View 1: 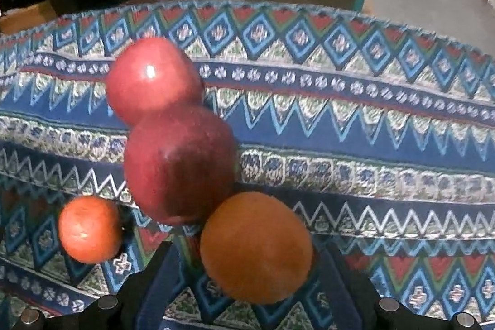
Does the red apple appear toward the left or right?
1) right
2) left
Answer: 2
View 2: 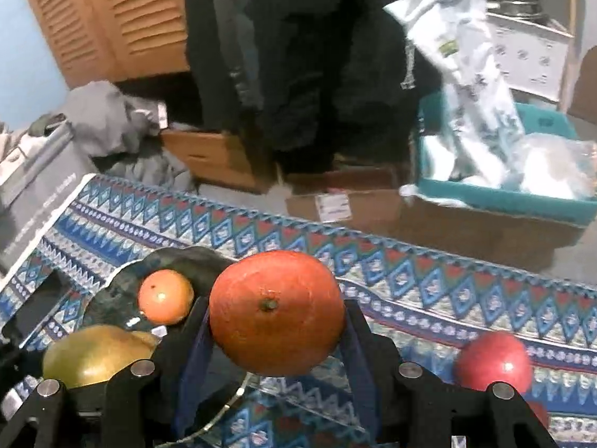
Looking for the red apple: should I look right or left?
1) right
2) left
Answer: 1
